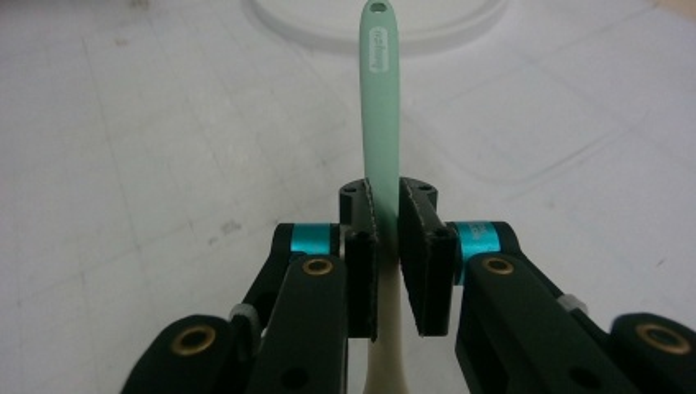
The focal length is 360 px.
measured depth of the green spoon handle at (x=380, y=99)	100 mm
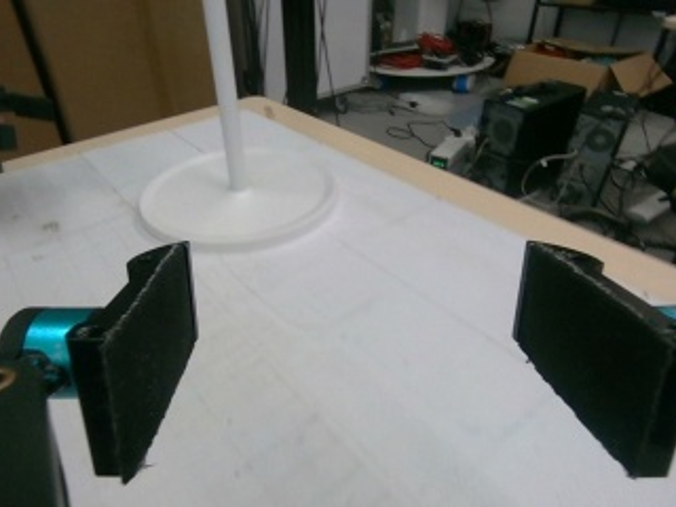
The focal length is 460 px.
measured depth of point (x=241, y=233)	415 mm
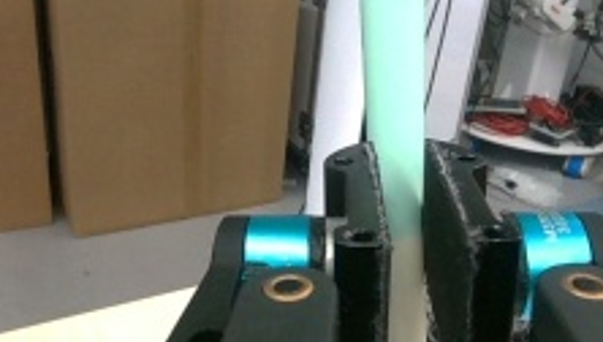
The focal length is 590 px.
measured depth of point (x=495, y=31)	2921 mm
